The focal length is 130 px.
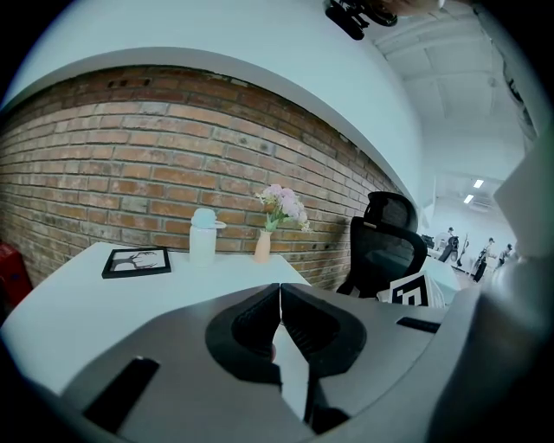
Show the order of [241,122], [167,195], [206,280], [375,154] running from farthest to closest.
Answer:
[375,154] > [241,122] > [167,195] > [206,280]

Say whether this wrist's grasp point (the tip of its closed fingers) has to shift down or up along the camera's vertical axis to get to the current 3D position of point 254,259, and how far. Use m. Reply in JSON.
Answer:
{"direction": "down", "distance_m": 0.097}

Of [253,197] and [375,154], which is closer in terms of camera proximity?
[253,197]

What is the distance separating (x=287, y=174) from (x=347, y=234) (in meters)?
0.590

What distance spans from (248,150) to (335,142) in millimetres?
482

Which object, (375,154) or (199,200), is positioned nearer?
(199,200)

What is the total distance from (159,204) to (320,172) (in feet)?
2.260

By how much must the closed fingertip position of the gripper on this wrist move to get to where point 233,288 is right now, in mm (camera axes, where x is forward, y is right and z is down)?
(203, -127, 128)

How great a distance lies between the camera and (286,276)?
1.400 ft

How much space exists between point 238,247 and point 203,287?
0.770 feet

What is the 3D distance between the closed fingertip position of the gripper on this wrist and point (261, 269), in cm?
35.7

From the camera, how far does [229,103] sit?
0.366 meters

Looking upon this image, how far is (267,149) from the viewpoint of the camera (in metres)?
0.474

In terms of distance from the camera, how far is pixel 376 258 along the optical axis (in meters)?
0.551

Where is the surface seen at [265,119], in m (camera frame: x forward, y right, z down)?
(0.438, -0.050, -0.396)

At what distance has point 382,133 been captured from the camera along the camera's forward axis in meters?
0.584

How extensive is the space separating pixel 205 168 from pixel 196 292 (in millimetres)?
381

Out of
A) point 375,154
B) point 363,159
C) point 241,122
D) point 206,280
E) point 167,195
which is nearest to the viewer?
point 206,280

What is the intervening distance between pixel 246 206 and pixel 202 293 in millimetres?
327

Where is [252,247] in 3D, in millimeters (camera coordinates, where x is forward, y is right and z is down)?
(536, -108, 117)

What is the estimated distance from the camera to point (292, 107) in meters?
0.467

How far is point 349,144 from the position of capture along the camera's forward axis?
66.1 centimetres

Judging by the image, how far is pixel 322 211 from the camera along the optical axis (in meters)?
0.669

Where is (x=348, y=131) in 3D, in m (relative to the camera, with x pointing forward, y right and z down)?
(0.527, 0.347, -0.438)

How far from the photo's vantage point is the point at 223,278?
345 millimetres

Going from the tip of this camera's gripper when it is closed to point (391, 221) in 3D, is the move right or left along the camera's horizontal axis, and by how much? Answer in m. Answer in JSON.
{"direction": "right", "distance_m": 0.474}

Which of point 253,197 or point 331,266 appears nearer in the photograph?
point 253,197
